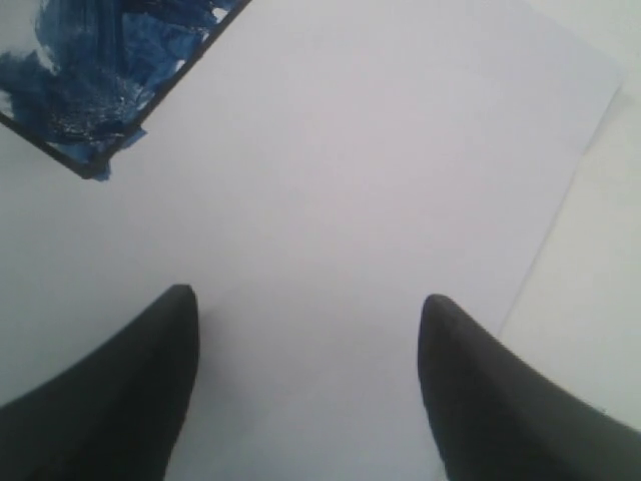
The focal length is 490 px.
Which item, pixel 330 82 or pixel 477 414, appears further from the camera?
pixel 330 82

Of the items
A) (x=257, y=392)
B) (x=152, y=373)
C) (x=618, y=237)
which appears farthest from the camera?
(x=618, y=237)

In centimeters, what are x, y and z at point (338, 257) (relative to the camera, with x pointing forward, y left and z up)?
(14.1, -0.5, -1.1)

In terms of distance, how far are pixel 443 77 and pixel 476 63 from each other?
0.014 meters

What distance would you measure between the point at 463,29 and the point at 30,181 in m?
0.146

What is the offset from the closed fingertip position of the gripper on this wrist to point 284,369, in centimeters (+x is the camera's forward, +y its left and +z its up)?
(0.9, 0.8, -0.8)

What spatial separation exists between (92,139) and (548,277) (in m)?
0.140

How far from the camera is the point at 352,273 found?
0.140 m

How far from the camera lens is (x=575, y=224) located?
156mm

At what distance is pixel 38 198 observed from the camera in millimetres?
136

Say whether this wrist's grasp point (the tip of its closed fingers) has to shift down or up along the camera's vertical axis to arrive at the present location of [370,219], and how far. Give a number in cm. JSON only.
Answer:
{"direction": "up", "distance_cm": 3.1}

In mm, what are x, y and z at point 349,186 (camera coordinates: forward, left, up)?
(148, -9, 9)

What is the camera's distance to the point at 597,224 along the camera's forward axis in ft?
0.516

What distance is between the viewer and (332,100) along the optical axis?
0.157 metres

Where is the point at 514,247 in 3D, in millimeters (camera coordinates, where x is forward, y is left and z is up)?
(150, -59, -9)

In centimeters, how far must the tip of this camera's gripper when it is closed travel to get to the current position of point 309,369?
1.3

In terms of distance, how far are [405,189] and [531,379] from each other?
76 millimetres

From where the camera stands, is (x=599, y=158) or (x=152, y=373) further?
(x=599, y=158)

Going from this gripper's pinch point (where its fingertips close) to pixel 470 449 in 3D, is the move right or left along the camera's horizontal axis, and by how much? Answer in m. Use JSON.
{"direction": "right", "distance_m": 0.028}

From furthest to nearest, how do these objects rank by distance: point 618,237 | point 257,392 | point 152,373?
point 618,237
point 257,392
point 152,373

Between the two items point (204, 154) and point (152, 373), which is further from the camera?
point (204, 154)

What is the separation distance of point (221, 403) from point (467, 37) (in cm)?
14.2

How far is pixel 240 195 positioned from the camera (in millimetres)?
142

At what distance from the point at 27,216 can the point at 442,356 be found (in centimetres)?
11.2

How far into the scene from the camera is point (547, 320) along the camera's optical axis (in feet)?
0.474

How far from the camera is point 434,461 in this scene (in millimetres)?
129

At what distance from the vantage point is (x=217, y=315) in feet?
0.434
